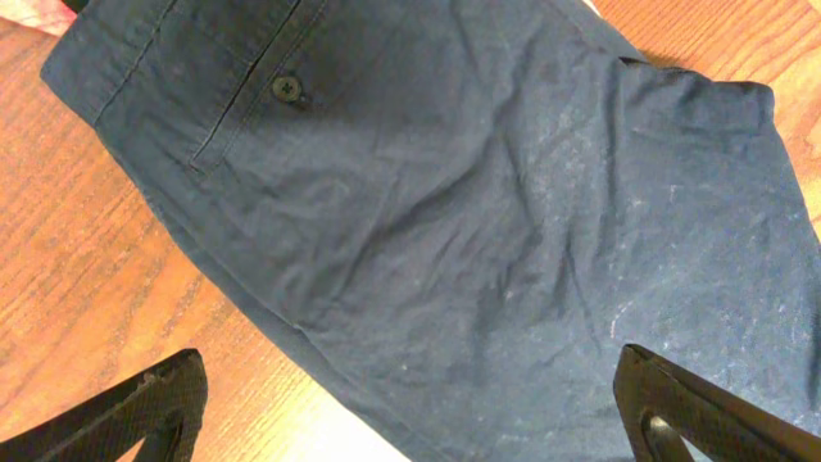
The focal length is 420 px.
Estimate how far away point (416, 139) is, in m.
0.24
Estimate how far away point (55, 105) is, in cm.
25.1
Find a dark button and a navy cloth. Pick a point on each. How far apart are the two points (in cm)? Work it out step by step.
Dark button: pixel (286, 84), depth: about 23.6 cm
Navy cloth: pixel (477, 200), depth: about 24.8 cm
Gap in the image plane: about 12.9 cm
Depth gap = 24.8 - 23.6 = 1.2 cm
Straight-line distance = sqrt(gap in the image plane^2 + depth gap^2) = sqrt(12.9^2 + 1.2^2) = 13.0 cm
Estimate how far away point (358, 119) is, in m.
0.24
